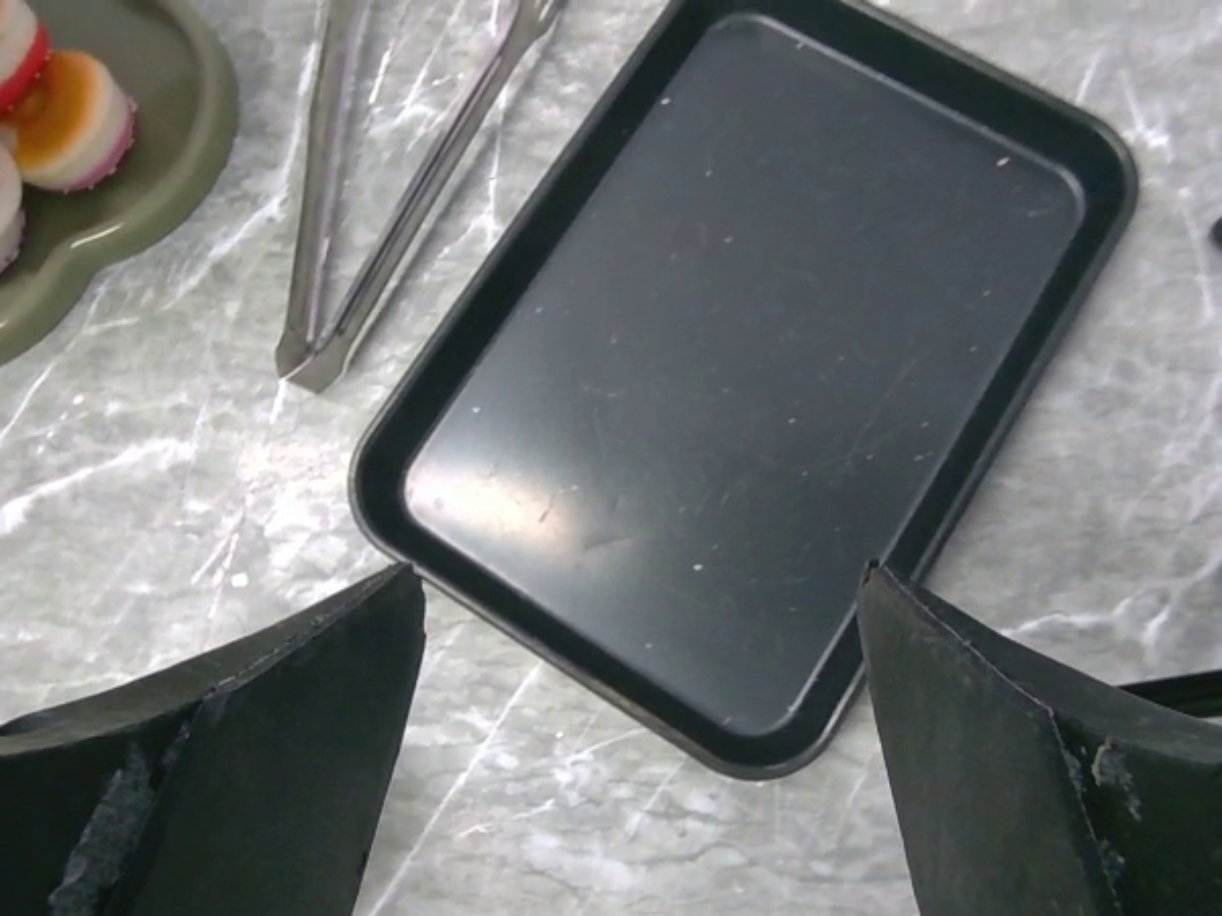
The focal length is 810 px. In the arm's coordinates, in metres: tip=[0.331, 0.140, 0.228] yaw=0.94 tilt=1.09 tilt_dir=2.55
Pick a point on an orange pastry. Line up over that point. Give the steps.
Orange pastry: pixel (70, 131)
Where the gripper would land: (695, 629)
Error right in the image ≈ -0.292 m
Error up in the image ≈ 0.228 m
Image right, in the arm's axes = (cos(yaw), sin(yaw)) = (cos(0.94), sin(0.94)) = (0.590, 0.808)
Image up, in the arm's axes = (-sin(yaw), cos(yaw)) = (-0.808, 0.590)
Move = error right × image right + error up × image up = -0.292 × (0.590, 0.808) + 0.228 × (-0.808, 0.590) = (-0.357, -0.101) m
New position = tip + move = (0.331, 0.140) + (-0.357, -0.101) = (-0.026, 0.039) m
Distance to move = √((-0.357)² + (-0.101)²) = 0.371 m
Lined up to begin with (within 0.02 m)? 0.371 ≥ 0.02, so no
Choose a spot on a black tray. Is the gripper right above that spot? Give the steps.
Black tray: pixel (731, 376)
Where the gripper would land: (695, 629)
Error right in the image ≈ 0.017 m
Error up in the image ≈ 0.117 m
Image right, in the arm's axes = (cos(yaw), sin(yaw)) = (cos(0.94), sin(0.94)) = (0.590, 0.808)
Image up, in the arm's axes = (-sin(yaw), cos(yaw)) = (-0.808, 0.590)
Move = error right × image right + error up × image up = 0.017 × (0.590, 0.808) + 0.117 × (-0.808, 0.590) = (-0.085, 0.083) m
New position = tip + move = (0.331, 0.140) + (-0.085, 0.083) = (0.246, 0.223) m
Distance to move = √((-0.085)² + 0.083²) = 0.119 m
Lined up (within 0.02 m)? 0.119 ≥ 0.02, so no
